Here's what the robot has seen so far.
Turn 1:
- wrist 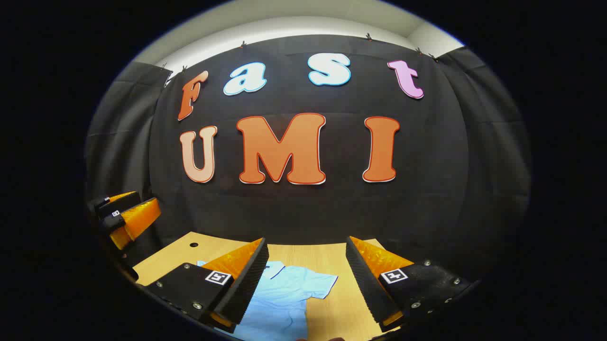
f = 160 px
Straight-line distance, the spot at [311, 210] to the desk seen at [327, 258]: 25.6 centimeters.
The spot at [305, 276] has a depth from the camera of 43.2 centimeters.
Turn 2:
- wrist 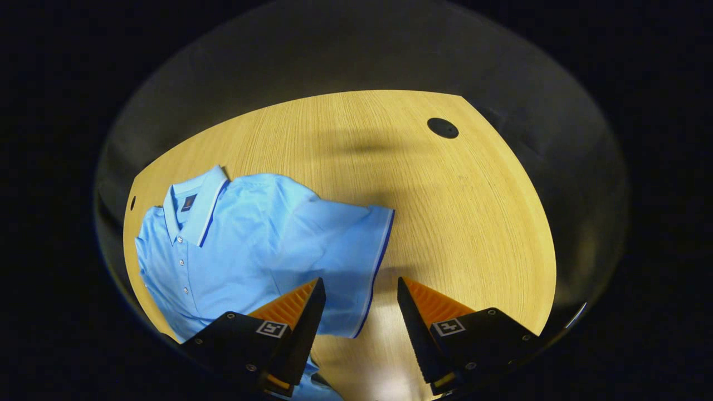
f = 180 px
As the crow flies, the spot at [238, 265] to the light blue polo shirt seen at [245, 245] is 2.5 centimeters.
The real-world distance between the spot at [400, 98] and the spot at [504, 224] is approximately 28.5 centimeters.
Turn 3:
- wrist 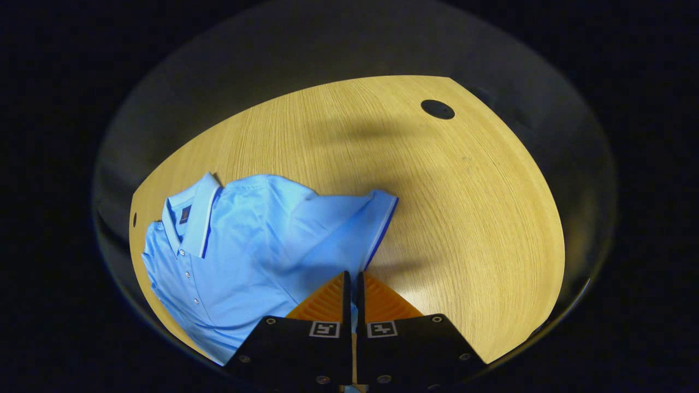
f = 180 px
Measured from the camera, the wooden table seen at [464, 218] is 14.6 centimeters away.
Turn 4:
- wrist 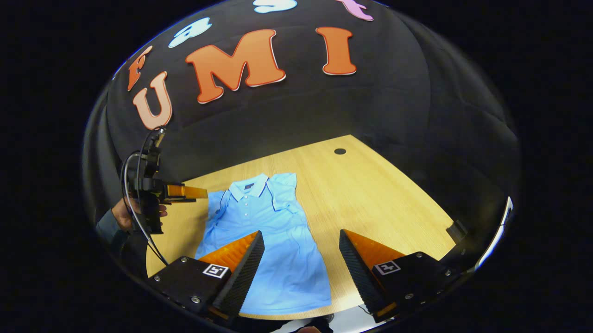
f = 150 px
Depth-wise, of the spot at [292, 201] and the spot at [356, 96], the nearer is the spot at [292, 201].
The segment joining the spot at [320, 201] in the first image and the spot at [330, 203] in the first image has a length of 4.2 centimeters.
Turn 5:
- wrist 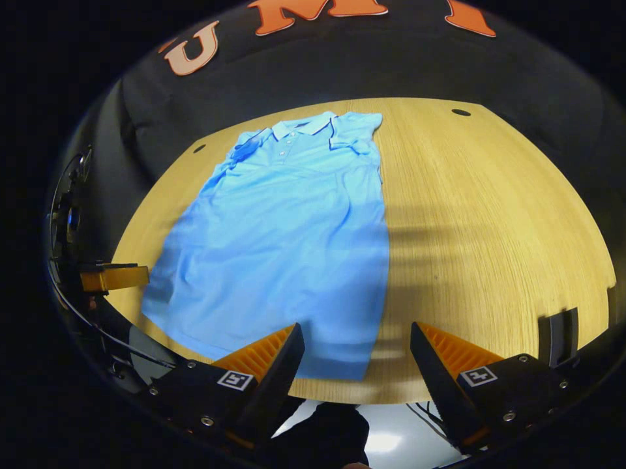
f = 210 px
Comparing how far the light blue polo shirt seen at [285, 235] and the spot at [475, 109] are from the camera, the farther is the spot at [475, 109].
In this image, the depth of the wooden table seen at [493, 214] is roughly 17.7 centimeters.
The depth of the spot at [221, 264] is 24.3 centimeters.
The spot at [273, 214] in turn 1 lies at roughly 63.3 centimeters from the camera.
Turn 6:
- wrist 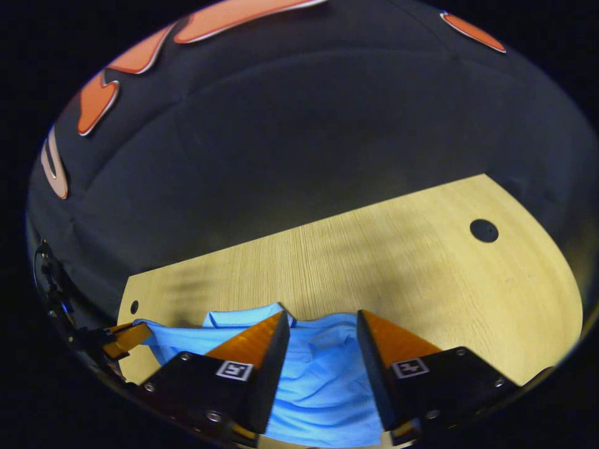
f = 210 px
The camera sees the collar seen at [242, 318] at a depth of 26.3 centimeters.
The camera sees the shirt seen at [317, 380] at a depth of 16.1 centimeters.
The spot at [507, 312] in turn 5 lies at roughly 11.6 centimeters from the camera.
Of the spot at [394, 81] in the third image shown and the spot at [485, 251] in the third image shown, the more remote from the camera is the spot at [394, 81] in the third image shown.
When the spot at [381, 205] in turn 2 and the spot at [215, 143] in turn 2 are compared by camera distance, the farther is the spot at [215, 143] in turn 2.
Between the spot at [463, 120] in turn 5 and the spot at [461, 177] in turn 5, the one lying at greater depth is the spot at [463, 120] in turn 5.
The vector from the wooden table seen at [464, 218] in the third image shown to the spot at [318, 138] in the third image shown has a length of 18.9 centimeters.
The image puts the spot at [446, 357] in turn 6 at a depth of 5.3 centimeters.
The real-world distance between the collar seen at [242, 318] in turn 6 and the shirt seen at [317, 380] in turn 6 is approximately 15.2 centimeters.
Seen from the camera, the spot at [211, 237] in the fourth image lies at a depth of 34.5 centimeters.
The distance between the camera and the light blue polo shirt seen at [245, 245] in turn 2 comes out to 15.1 centimeters.
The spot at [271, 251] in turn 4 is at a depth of 30.3 centimeters.
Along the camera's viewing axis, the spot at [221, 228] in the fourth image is 37.6 centimeters out.
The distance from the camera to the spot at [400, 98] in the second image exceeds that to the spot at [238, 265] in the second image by 12.2 centimeters.
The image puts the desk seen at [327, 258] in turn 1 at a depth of 55.2 centimeters.
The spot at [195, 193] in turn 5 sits 38.9 centimeters from the camera.
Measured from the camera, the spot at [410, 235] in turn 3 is 14.6 centimeters away.
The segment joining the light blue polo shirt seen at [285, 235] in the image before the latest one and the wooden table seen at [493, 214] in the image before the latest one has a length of 25.4 centimeters.
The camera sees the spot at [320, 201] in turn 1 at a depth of 61.1 centimeters.
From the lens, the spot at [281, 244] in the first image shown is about 67.7 centimeters away.
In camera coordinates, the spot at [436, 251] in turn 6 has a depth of 23.8 centimeters.
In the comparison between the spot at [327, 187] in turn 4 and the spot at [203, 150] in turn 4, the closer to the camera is the spot at [327, 187] in turn 4.
